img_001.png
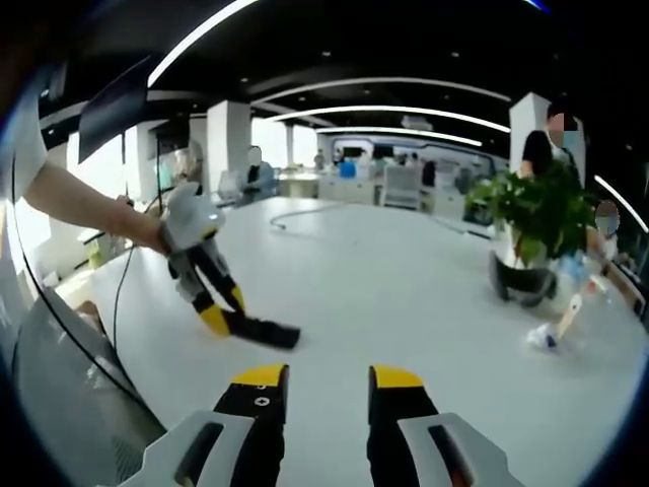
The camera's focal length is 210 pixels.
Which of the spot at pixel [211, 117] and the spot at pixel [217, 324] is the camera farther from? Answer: the spot at pixel [211, 117]
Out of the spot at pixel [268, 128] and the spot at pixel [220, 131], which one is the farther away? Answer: the spot at pixel [268, 128]
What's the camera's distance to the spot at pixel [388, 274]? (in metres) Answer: approx. 0.44 m
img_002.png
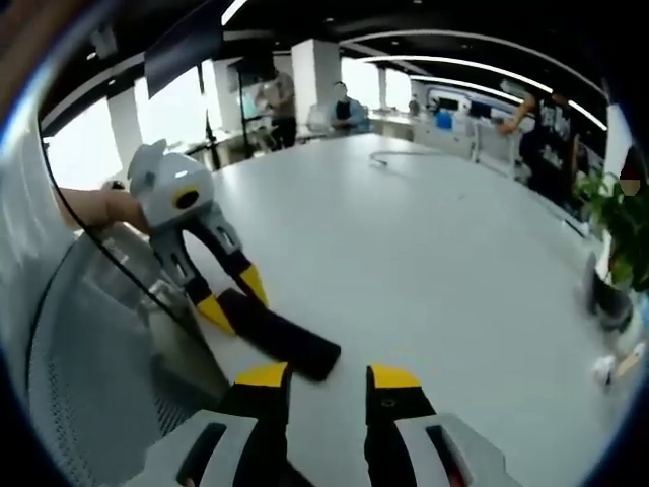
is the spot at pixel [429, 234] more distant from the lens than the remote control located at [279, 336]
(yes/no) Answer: yes
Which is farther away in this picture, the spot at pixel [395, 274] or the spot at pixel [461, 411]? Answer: the spot at pixel [395, 274]
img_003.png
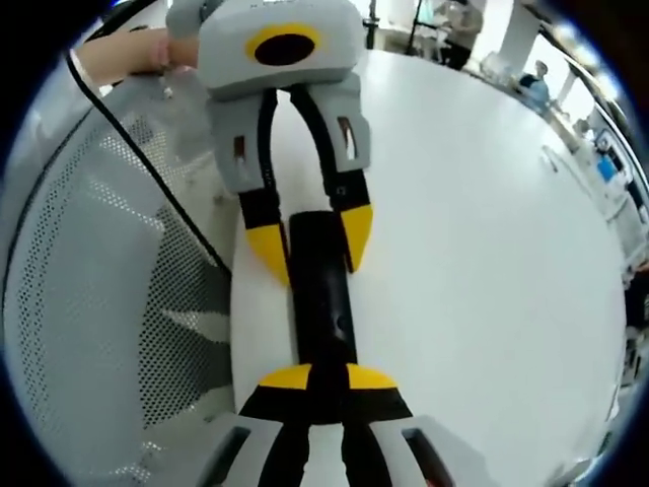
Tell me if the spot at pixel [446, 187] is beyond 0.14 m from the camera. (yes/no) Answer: yes
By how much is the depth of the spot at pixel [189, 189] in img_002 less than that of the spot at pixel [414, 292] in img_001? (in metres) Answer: 0.23 m
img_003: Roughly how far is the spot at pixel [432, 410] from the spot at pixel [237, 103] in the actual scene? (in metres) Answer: approx. 0.24 m
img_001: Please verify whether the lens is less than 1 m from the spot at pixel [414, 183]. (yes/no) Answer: no
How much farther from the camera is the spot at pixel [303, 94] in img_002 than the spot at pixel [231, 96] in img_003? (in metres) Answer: 2.65 m
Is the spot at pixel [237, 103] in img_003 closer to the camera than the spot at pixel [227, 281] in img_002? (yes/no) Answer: yes
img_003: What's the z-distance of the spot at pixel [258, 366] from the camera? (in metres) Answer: approx. 0.13 m
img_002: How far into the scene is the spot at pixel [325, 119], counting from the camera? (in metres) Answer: approx. 2.40 m
